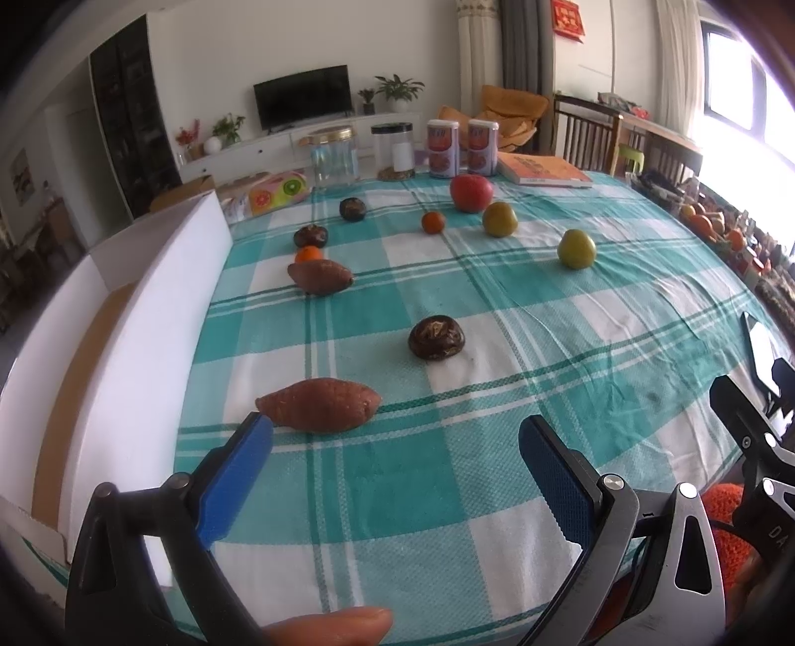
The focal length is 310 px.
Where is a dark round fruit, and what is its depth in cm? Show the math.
Pixel: (437, 337)
Endpoints: (409, 346), (461, 329)
Size in pixels = √((461 - 409)² + (346 - 329)²) = 55 px
Actual size ≈ 4.6 cm
Depth = focal length · actual size / size in pixels = 310 · 4.6 / 55 = 25.9 cm
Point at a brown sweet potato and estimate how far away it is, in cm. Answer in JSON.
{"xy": [324, 404], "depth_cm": 19.6}
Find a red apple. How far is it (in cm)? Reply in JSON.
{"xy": [470, 191], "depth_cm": 41.7}
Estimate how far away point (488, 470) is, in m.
0.185
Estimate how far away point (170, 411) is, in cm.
21.1
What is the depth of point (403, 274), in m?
0.344
